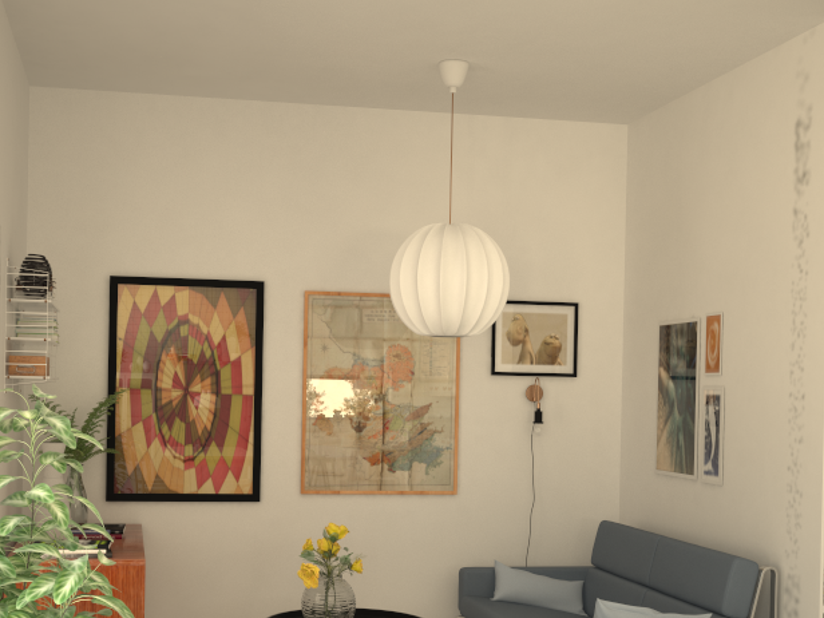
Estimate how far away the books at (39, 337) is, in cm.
549.5
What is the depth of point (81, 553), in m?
4.837
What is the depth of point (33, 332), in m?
5.475
